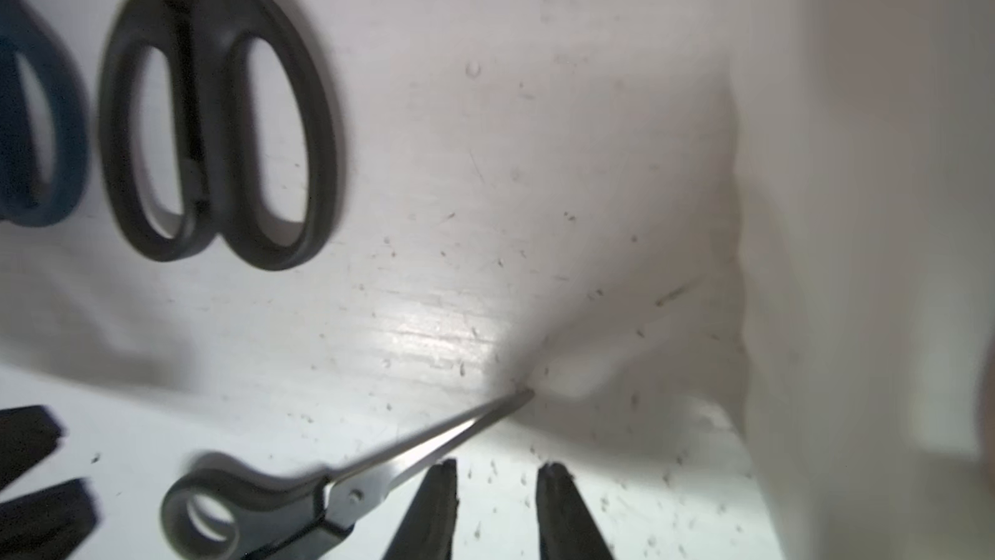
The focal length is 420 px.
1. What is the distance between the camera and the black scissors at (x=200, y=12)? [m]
0.096 metres
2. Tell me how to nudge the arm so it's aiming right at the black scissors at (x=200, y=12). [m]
0.067 metres left / 0.090 metres up
